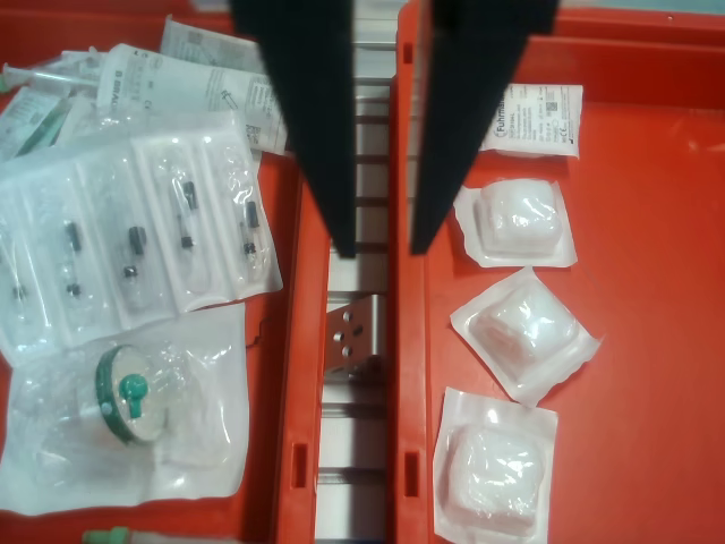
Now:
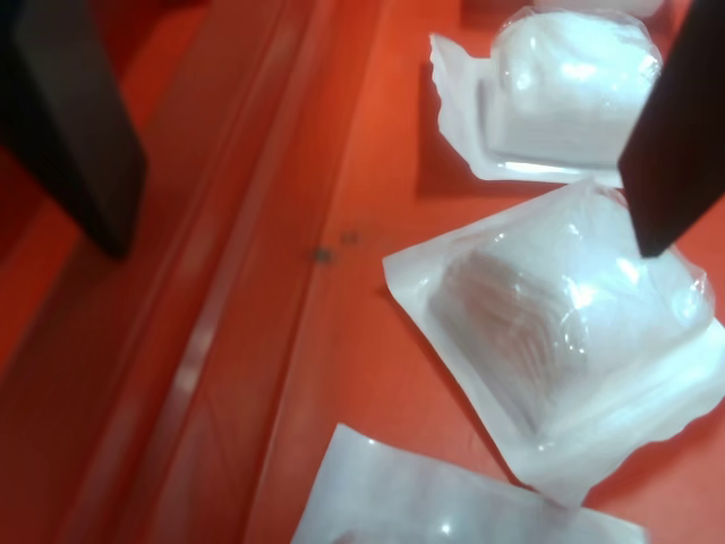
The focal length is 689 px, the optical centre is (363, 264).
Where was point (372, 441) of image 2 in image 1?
[460, 392]
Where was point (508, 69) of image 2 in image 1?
[491, 216]
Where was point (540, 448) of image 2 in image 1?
[519, 386]
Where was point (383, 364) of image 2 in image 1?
[456, 359]
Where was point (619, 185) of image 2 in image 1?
[542, 264]
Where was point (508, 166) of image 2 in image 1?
[495, 260]
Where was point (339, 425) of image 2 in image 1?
[447, 387]
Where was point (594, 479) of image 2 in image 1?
[539, 397]
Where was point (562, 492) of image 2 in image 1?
[529, 403]
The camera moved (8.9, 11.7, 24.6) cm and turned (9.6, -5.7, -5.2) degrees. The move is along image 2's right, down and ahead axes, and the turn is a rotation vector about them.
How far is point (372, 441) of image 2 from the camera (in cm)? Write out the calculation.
Same point in image 1: (460, 392)
Lens distortion: small
Without the rotation = (460, 392) rotated by (-9.6, 5.7, 5.2) degrees = (519, 532)
Parallax in x = 519 - 372 = 147 px
Pixels from centre = 519 - 363 = 156 px
Depth = (focal length * move right - pixels from centre * move ahead) / parallax = (689 * 8.9 - 156 * 24.6) / 147 = (6132.1 - 3837.6) / 147 = 2294.5 / 147 = 15.6 cm
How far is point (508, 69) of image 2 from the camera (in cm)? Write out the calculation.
Same point in image 1: (491, 216)
Lens distortion: small
Without the rotation = (491, 216) rotated by (-9.6, 5.7, 5.2) degrees = (563, 347)
Parallax in y = 347 - 69 = 278 px
Pixels from centre = 347 - 264 = 83 px
Depth = (focal length * move down - pixels from centre * move ahead) / parallax = (689 * 11.7 - 83 * 24.6) / 278 = (8061.3 - 2041.8) / 278 = 6019.5 / 278 = 21.7 cm
